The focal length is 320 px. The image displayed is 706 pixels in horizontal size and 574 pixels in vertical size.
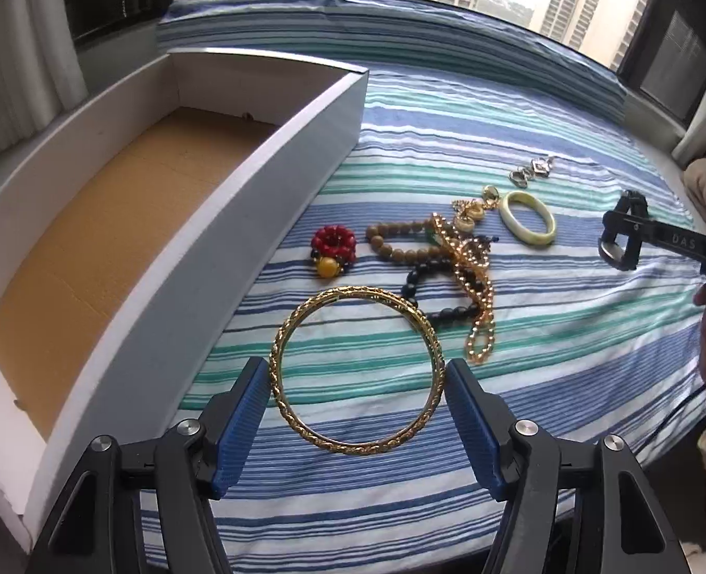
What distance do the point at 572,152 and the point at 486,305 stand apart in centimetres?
43.5

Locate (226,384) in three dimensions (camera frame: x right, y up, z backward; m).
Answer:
(-0.093, -0.072, -0.216)

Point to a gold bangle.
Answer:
(356, 371)

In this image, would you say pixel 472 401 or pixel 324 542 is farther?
pixel 324 542

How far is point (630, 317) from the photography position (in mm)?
286

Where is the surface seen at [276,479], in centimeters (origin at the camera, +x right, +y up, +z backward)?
(-5.2, -13.1, -18.7)

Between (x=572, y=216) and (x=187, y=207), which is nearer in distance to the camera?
(x=187, y=207)

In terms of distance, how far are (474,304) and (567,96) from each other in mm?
754

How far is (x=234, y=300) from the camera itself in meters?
0.238

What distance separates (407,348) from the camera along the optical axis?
9.74 inches

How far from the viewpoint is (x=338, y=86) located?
26.2 centimetres

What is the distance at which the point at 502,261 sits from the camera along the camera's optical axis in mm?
302

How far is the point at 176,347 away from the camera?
0.179 m

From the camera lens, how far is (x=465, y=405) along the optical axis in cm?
9.2

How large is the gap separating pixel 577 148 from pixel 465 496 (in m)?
0.607

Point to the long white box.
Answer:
(234, 207)

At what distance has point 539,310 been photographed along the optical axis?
27.6 centimetres

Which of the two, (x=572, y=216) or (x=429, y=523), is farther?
(x=572, y=216)

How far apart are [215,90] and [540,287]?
1.547ft
